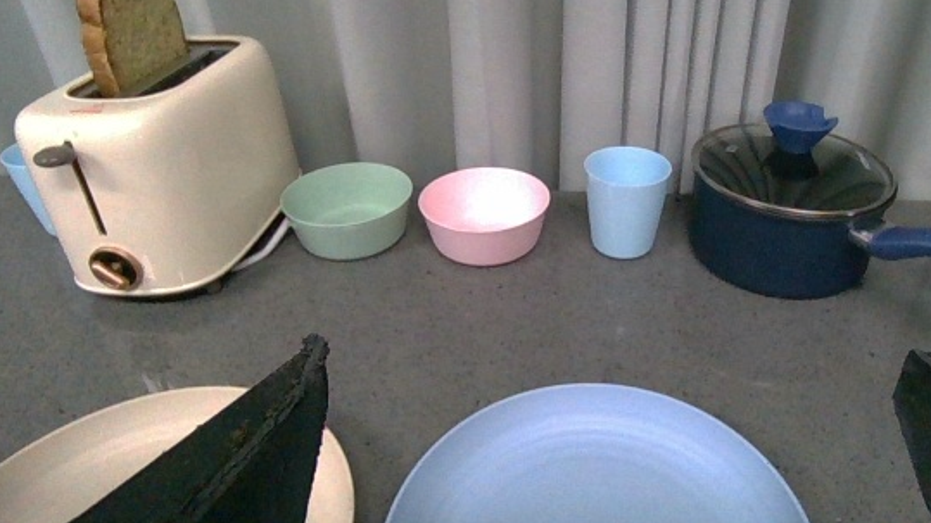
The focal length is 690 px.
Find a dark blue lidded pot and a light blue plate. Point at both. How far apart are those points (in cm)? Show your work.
Dark blue lidded pot: at (791, 207), depth ≈ 52.6 cm
Light blue plate: at (603, 511), depth ≈ 38.8 cm
Offset in the image plane ≈ 23.3 cm
Depth offset = 52.6 - 38.8 = 13.8 cm
Straight-line distance = √(offset in the image plane² + depth offset²) = √(23.3² + 13.8²) = 27.1 cm
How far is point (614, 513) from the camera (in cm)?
38.7
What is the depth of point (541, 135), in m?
0.722
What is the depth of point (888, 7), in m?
0.619
